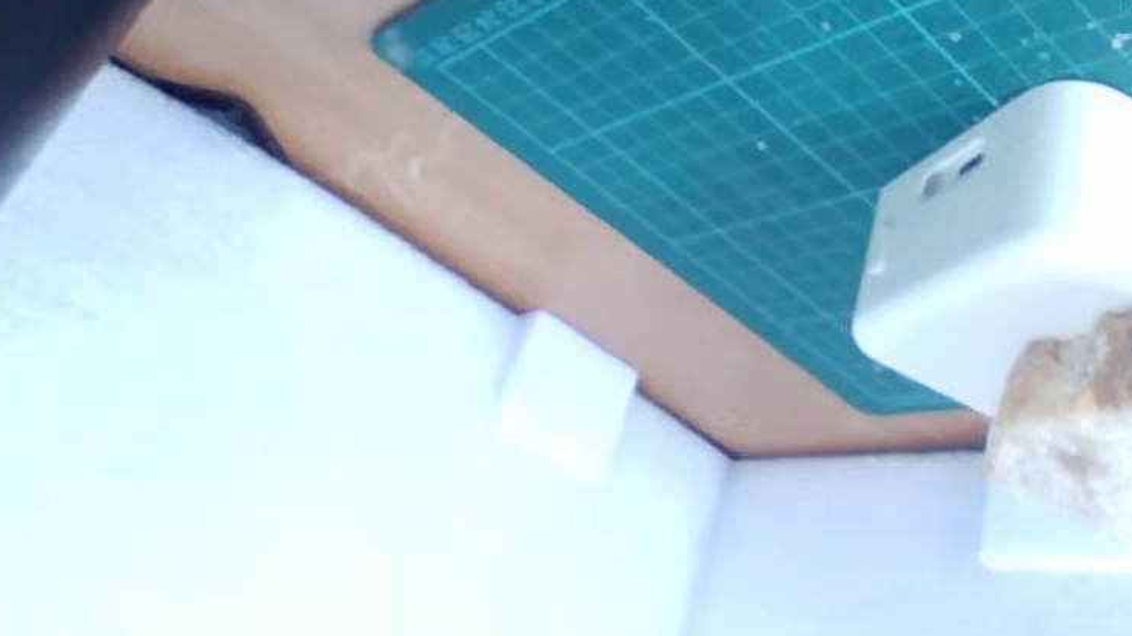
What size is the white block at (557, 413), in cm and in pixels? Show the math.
Real span ≈ 6.8 cm
Edge pixels: (541, 458), (585, 337)
Apparent span = √((585 - 541)² + (458 - 337)²) = 129 px
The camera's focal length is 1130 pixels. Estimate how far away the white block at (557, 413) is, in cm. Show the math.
Distance = focal length × real span / apparent span = 1130 × 6.8 / 129 = 59.6 cm
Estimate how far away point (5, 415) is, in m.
0.455
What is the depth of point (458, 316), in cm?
59.9
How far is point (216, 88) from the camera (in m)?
0.533
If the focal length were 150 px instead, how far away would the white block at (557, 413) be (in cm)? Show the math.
Distance = focal length × real span / apparent span = 150 × 6.8 / 129 = 7.9 cm
